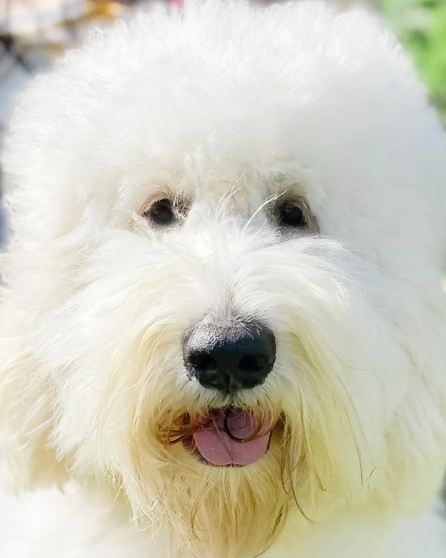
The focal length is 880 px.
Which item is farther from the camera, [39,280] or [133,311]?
[39,280]

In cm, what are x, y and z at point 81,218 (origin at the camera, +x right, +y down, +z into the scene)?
(-20, -9, 128)

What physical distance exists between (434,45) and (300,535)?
2.52 metres

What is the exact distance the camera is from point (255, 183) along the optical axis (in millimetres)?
1242

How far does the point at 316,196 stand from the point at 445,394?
1.13 ft

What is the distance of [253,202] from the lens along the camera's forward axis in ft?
4.12

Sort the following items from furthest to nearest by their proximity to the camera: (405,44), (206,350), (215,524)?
1. (405,44)
2. (215,524)
3. (206,350)

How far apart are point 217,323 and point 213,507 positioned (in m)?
0.32

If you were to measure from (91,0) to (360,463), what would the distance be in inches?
44.8

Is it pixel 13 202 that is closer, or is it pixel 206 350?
pixel 206 350

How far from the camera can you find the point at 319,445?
1.14 meters

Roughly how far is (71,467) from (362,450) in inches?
17.1

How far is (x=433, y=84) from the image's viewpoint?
313 centimetres

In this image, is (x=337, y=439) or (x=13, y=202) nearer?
(x=337, y=439)

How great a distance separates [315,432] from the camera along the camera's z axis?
113 centimetres

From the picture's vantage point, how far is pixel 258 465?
1.17 metres

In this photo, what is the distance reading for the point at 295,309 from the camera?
1063 mm

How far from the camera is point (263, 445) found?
116cm

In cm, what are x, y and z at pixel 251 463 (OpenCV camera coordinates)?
(4, 24, 116)

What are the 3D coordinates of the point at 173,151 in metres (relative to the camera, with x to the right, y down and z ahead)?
(-0.07, -0.17, 1.20)

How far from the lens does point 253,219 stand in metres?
1.24

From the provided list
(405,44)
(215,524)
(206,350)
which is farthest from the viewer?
(405,44)

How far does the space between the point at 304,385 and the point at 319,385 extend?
21mm
